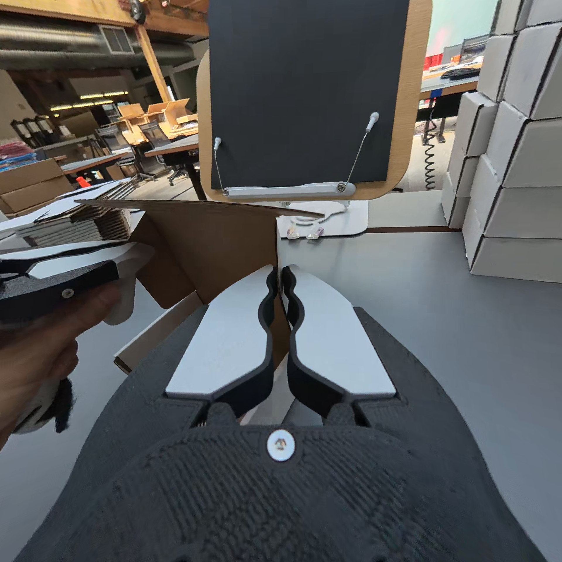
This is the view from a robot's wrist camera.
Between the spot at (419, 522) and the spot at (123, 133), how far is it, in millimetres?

5908 millimetres

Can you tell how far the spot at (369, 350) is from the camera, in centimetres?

7.6 centimetres

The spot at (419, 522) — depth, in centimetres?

4.0 centimetres

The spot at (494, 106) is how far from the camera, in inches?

10.3 inches

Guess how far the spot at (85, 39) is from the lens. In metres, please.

4.806 metres

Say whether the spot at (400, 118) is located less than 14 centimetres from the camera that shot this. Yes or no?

no

